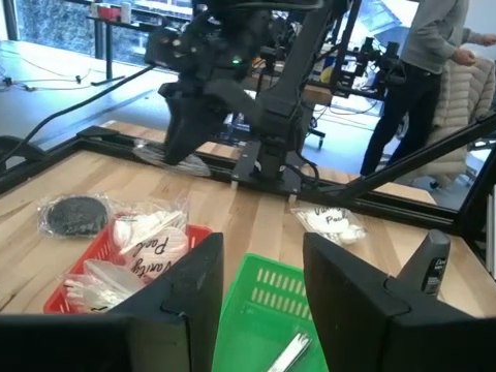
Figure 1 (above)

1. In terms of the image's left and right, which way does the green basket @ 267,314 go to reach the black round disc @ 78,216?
left
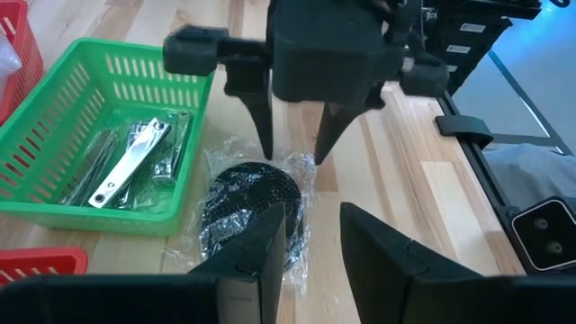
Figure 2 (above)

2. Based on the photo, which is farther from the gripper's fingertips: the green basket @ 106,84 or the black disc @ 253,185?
the green basket
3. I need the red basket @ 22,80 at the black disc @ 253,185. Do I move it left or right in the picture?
right
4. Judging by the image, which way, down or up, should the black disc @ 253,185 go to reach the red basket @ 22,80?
up
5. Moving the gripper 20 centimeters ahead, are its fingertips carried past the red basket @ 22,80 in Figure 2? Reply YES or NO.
YES
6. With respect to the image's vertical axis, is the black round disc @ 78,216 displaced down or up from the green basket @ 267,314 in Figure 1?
up
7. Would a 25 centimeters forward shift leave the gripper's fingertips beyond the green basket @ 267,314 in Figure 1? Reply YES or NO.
YES
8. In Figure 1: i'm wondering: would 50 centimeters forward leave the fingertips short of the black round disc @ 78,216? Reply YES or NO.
NO
